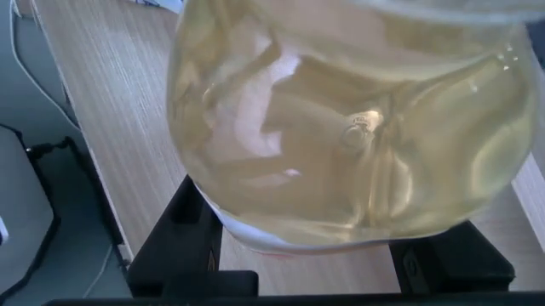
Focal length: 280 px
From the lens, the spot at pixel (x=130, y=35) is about 14 in away.
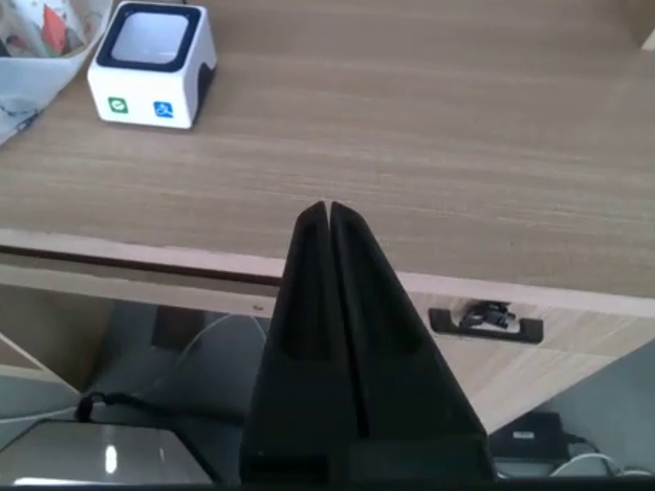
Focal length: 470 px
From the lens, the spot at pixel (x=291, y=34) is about 22 in away.
